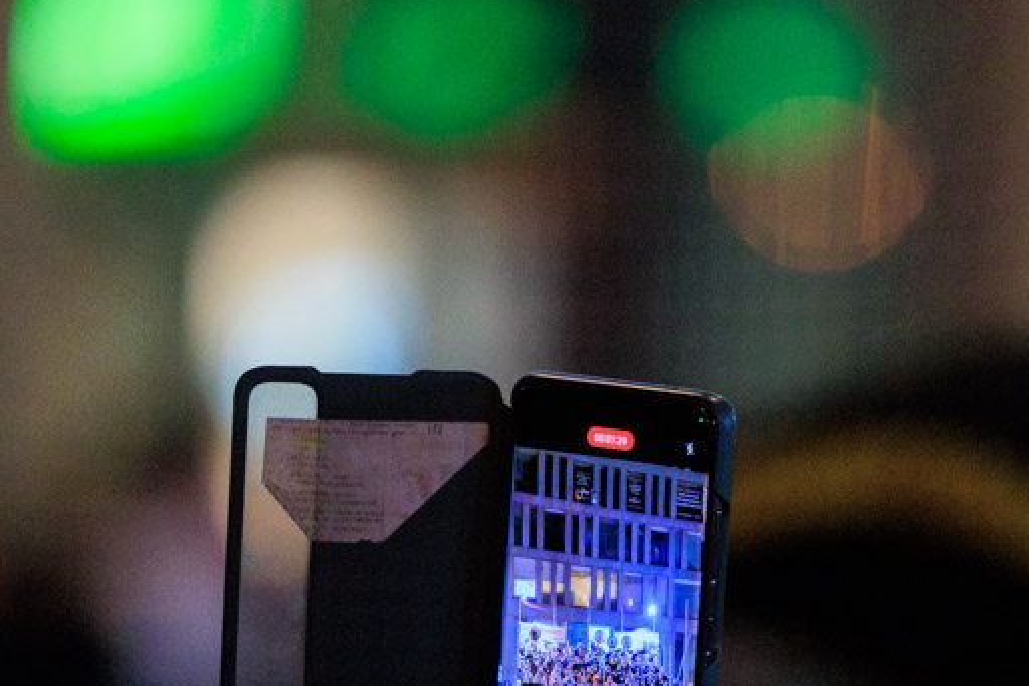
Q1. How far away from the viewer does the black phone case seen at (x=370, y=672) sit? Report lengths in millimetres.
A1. 696 mm

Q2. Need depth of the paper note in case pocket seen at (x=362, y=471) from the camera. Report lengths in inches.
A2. 27.2 in

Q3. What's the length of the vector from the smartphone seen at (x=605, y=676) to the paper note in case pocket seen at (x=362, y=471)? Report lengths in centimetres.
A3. 9.0 cm

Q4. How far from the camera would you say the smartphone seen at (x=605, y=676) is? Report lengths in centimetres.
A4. 67.7 cm

